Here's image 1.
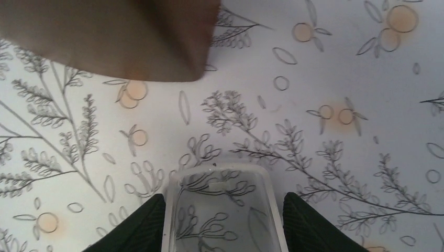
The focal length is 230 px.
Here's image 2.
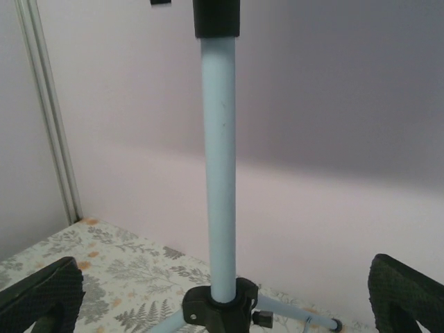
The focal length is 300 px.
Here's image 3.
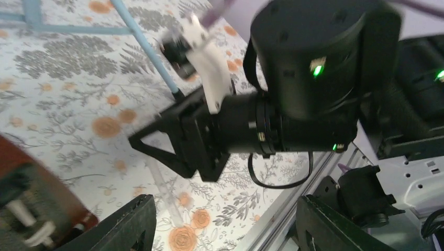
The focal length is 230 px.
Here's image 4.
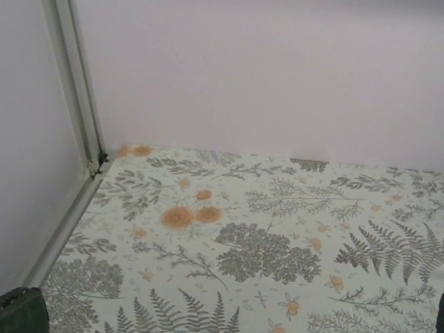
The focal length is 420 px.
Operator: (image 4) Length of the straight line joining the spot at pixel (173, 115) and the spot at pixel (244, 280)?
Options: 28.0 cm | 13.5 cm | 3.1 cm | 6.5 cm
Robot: 28.0 cm
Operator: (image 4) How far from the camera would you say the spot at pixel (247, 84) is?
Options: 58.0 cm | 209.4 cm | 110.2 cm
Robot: 58.0 cm
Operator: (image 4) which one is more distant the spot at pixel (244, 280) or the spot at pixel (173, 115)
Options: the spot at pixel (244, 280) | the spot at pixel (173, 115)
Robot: the spot at pixel (173, 115)
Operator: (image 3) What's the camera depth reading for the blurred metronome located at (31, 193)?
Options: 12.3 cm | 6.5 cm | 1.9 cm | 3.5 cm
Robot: 12.3 cm
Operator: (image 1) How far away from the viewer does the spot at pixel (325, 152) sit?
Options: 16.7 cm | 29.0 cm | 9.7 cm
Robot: 9.7 cm
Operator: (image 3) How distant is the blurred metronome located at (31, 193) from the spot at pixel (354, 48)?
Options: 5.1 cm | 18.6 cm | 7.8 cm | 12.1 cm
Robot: 18.6 cm
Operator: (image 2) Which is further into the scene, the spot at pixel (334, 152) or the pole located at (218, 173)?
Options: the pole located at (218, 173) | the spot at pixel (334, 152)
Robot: the spot at pixel (334, 152)
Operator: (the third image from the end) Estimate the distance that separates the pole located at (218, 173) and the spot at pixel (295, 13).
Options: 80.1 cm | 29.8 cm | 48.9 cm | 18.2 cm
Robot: 29.8 cm
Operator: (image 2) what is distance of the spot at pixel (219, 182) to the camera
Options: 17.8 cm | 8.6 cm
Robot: 17.8 cm
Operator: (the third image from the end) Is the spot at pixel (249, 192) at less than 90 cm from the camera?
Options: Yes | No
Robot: Yes
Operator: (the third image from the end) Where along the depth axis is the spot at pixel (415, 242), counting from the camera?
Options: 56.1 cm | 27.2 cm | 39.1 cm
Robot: 39.1 cm
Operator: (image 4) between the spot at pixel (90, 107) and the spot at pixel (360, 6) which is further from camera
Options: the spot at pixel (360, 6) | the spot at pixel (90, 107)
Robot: the spot at pixel (90, 107)
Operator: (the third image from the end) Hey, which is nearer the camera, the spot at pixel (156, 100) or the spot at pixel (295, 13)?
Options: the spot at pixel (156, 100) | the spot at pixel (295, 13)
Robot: the spot at pixel (295, 13)
